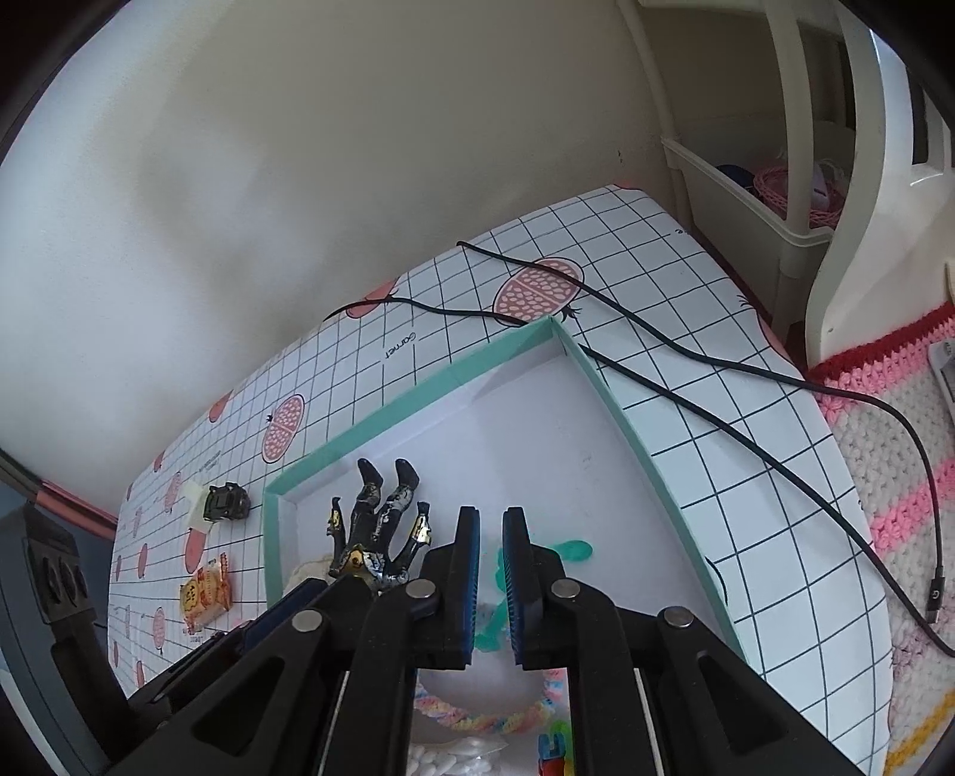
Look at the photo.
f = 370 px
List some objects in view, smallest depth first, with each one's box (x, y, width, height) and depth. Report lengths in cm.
green plastic toy: [475, 540, 118, 112], 13.7 cm
black action figure: [327, 458, 104, 134], 16.1 cm
orange snack packet: [180, 553, 52, 82], 22.8 cm
small black plastic object: [204, 482, 46, 41], 26.4 cm

